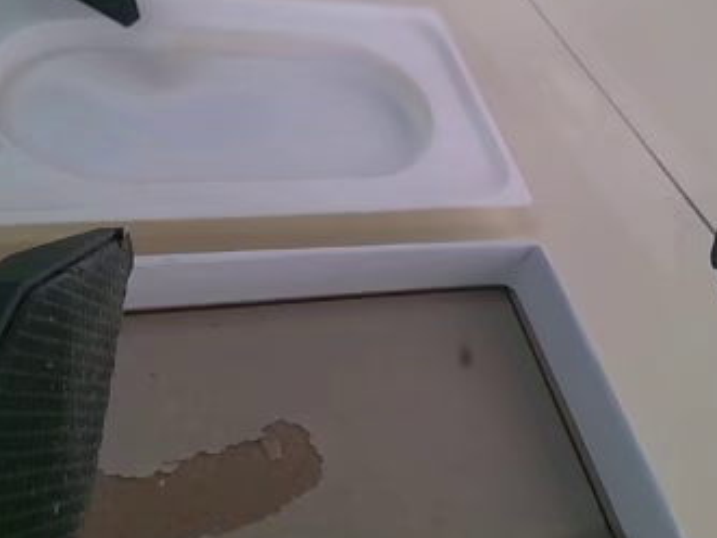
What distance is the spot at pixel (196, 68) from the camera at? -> 26.4 centimetres
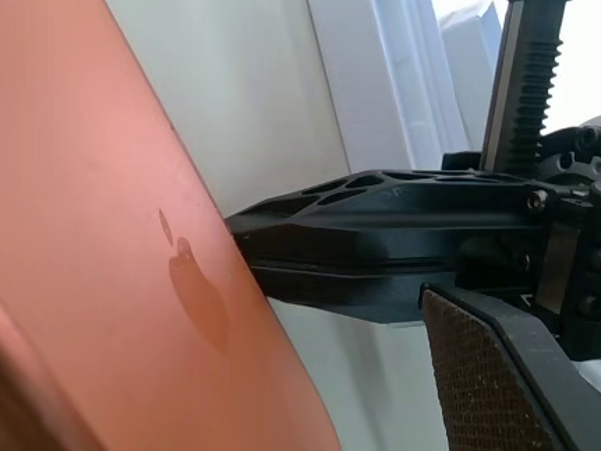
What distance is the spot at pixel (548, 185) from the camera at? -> 12.6 centimetres
